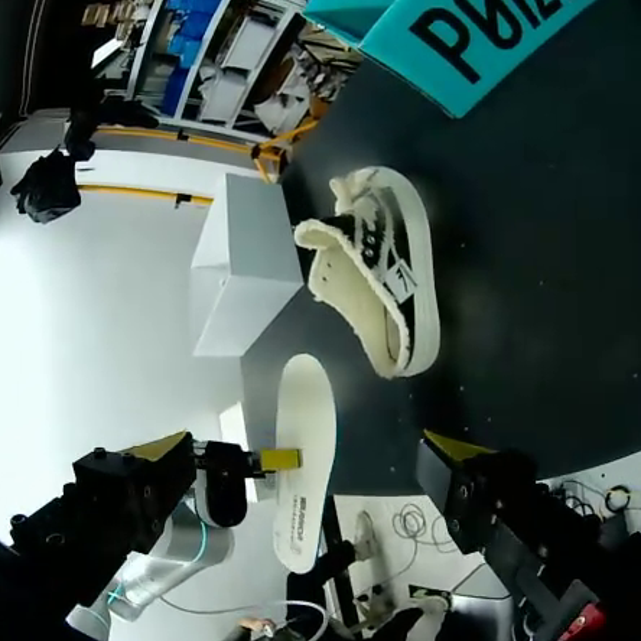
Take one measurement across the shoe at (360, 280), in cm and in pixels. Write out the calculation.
Physical size ≈ 13.9 cm
Edge pixels: (313, 294), (433, 259)
Apparent size = √((433 − 313)² + (294 − 259)²) = 125 px
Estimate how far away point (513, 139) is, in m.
0.207
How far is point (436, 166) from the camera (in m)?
0.298
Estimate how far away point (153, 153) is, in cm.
173.3
